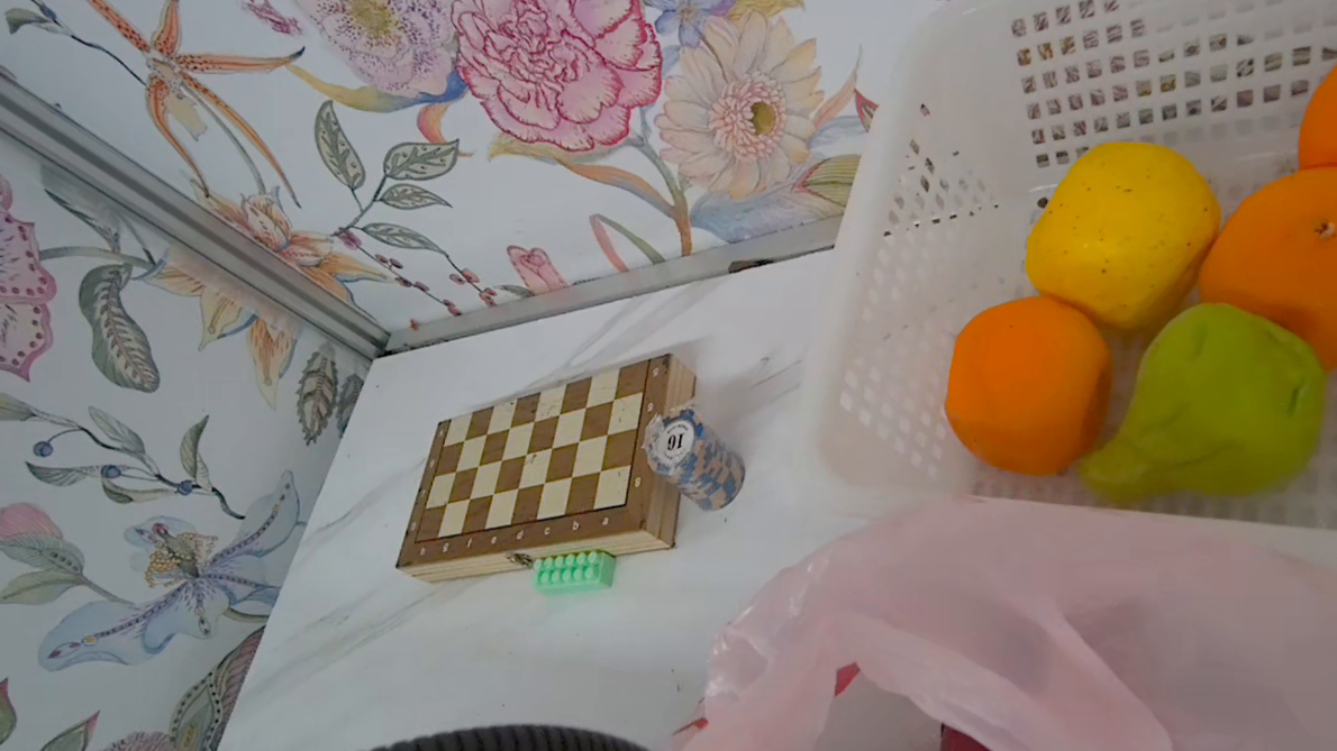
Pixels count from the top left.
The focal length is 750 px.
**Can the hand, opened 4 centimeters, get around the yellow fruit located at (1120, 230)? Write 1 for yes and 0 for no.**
0

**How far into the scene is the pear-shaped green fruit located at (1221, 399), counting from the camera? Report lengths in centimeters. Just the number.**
26.9

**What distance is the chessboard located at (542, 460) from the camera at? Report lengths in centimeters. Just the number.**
52.5

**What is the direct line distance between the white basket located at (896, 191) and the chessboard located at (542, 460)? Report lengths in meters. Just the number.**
0.294

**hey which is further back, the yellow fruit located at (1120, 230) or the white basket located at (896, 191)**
white basket

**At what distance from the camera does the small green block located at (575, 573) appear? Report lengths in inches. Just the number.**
19.2

